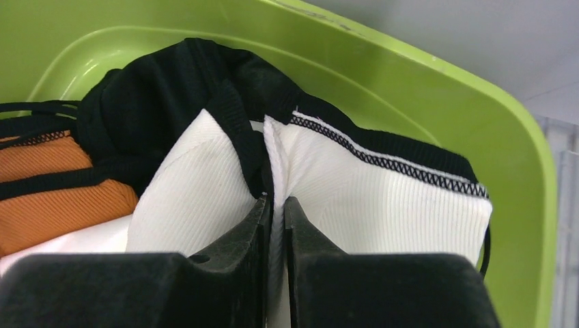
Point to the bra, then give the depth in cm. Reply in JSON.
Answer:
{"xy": [382, 206], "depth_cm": 14.3}

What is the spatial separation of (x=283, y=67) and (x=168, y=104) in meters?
0.086

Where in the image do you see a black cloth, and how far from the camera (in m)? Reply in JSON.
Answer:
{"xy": [164, 102], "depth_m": 0.168}

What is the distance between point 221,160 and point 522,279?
0.605 ft

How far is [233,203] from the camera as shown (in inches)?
5.47

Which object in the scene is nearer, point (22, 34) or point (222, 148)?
point (222, 148)

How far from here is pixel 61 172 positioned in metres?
0.166

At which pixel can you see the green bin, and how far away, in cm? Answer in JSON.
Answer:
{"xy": [410, 76], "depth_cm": 18.2}

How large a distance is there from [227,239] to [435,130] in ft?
0.613

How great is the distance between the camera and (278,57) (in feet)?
0.670

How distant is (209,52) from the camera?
0.177 metres

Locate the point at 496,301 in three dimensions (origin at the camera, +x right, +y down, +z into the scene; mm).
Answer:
(127, 84, 182)

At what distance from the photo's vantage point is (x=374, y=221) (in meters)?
0.144

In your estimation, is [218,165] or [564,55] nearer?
[218,165]

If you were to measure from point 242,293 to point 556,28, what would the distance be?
222 millimetres

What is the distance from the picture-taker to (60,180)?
162 mm

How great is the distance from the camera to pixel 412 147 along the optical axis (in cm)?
15.1

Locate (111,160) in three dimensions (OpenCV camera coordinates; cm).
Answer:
(-10.5, -0.3, 17.1)

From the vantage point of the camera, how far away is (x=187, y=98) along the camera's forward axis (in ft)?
0.555

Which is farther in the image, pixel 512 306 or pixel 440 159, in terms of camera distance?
pixel 512 306
